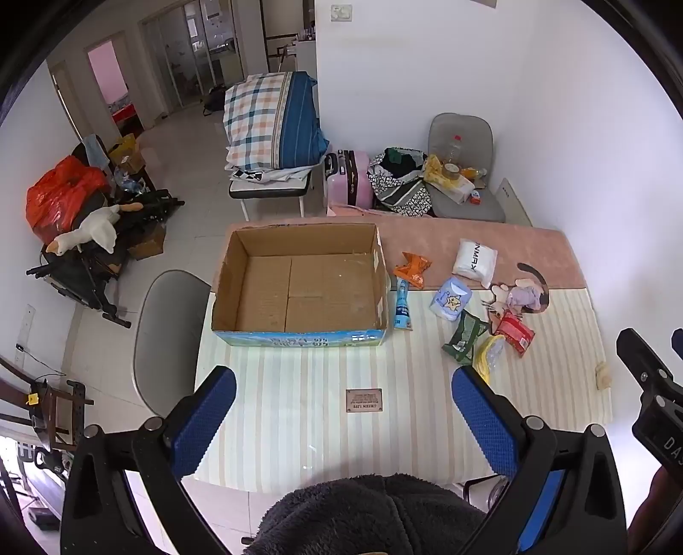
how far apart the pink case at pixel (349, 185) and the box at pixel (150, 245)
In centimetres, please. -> It's about 148.5 centimetres.
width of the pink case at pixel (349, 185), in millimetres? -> It measures about 200 millimetres.
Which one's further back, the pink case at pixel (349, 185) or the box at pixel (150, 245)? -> The box, by depth.
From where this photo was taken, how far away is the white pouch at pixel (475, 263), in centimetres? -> It's roughly 62.9 centimetres from the lens.
